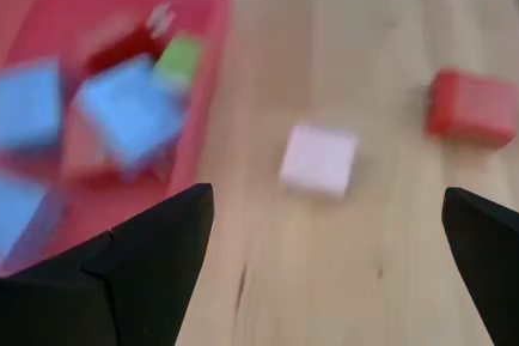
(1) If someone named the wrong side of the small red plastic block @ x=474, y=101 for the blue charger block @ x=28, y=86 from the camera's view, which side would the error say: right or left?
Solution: right
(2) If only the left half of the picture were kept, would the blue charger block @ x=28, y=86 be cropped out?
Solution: no
